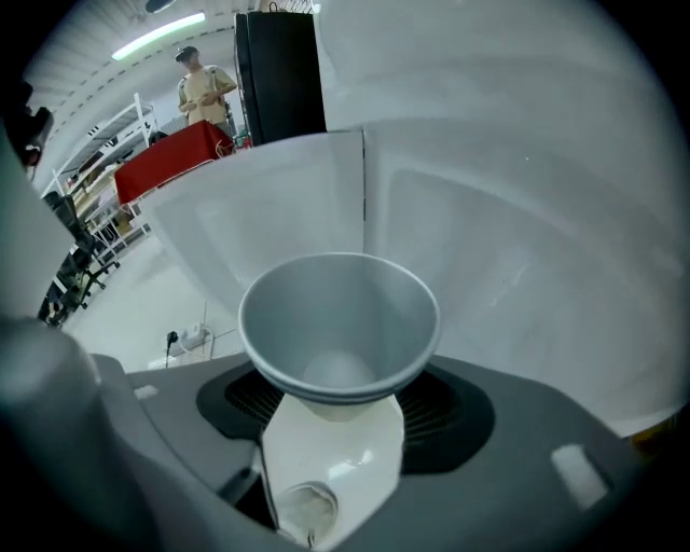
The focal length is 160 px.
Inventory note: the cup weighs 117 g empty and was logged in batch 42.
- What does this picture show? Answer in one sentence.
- A fisheye view shows an empty pale grey cup in front of a gripper, with large glossy white panels behind it and a person standing in the background of a room.
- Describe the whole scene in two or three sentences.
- A pale grey cup, seen from above its rim, sits at the centre of a fisheye view, surrounded by grey and black gripper parts. Large glossy white curved surfaces fill much of the view behind it. At the upper left, a person in a cap stands behind a table with a red cover, near white shelving and a tall black object, under a bright ceiling light.
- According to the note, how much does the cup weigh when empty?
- 117 g
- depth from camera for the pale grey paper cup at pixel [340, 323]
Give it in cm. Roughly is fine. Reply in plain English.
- 10 cm from the camera.
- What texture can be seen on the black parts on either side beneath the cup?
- Ridges or grooves
